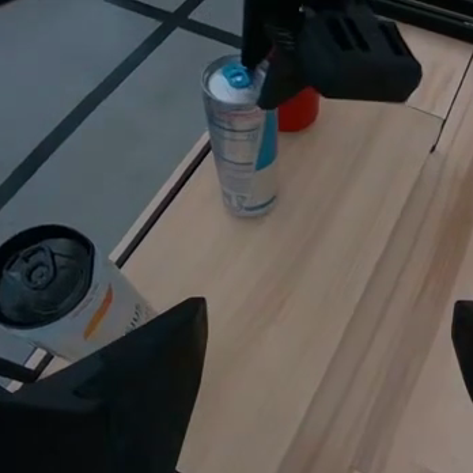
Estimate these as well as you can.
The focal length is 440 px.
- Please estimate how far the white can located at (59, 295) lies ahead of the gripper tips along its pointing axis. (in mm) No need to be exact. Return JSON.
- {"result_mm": 87}
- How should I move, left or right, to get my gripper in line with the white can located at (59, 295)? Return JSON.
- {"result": "left"}
